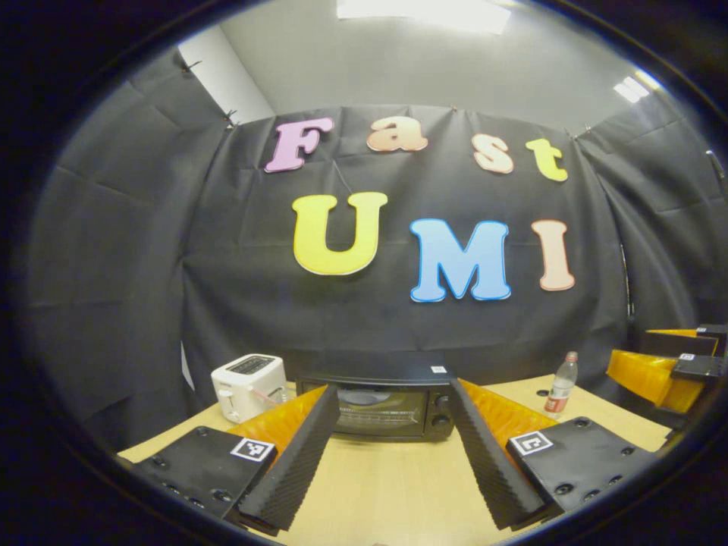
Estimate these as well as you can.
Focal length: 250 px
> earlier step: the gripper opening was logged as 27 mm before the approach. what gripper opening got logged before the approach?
it was logged as 27 mm.
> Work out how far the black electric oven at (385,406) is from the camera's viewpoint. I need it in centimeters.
~44.9cm
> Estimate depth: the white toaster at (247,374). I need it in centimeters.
~50.0cm
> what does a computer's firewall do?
it filters network traffic to block unwanted connections.
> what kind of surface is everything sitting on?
it's all on a light wooden table.
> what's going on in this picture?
a fisheye view shows a gripper's two orange and black jaws facing a table with a white toaster, a black oven and a plastic bottle, with colourful letters spelling "fast umi" on a black cloth behind.
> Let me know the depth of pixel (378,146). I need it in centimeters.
~91.3cm
